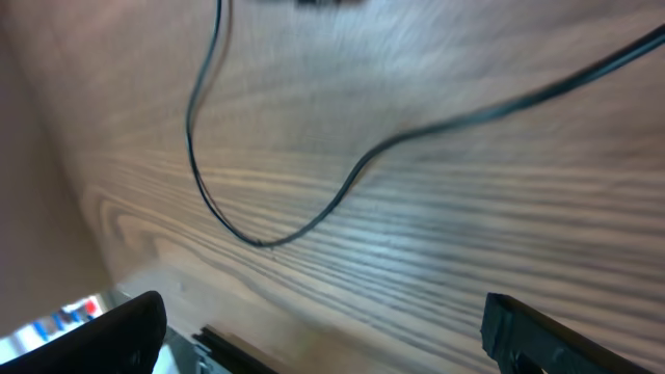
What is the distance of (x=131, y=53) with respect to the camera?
30.0 cm

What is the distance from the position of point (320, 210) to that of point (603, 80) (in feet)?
0.488

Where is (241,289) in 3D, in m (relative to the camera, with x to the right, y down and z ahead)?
(-0.083, 0.098, 0.319)

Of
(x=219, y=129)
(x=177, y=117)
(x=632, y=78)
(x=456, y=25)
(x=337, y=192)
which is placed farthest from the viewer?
(x=177, y=117)

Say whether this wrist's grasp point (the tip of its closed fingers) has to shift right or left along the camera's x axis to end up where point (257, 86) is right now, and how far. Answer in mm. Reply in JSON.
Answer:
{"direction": "left", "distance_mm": 45}

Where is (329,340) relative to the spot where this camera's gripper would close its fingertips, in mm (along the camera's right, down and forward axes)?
(1, 82, 160)

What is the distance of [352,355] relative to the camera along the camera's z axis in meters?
0.243

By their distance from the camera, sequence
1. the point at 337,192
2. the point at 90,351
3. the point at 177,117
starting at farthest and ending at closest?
1. the point at 177,117
2. the point at 337,192
3. the point at 90,351

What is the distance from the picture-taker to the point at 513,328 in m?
0.083

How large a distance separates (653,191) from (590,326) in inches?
2.38

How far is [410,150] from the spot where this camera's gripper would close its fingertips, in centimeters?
9.0

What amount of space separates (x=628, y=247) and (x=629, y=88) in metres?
0.055

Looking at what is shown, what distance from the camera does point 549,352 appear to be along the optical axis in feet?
0.230

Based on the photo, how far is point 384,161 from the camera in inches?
6.65

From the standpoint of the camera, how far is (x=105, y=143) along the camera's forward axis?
1.396 feet

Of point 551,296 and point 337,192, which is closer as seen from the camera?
point 551,296

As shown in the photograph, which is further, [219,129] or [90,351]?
[219,129]

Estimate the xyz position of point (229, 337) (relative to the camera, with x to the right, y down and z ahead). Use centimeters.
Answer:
(-11.4, 17.2, 38.2)

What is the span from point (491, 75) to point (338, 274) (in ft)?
0.490

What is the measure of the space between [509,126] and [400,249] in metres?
0.084

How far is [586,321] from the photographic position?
0.134 metres

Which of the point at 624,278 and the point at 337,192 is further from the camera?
the point at 337,192

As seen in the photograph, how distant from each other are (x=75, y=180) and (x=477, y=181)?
0.682 metres

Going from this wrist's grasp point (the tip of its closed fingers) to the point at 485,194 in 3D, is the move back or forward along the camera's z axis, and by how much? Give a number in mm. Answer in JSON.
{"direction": "forward", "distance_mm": 48}

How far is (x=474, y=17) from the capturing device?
0.403 feet

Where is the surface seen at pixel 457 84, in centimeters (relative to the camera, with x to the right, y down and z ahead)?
(5.2, -4.1, 13.5)

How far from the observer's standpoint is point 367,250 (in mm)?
198
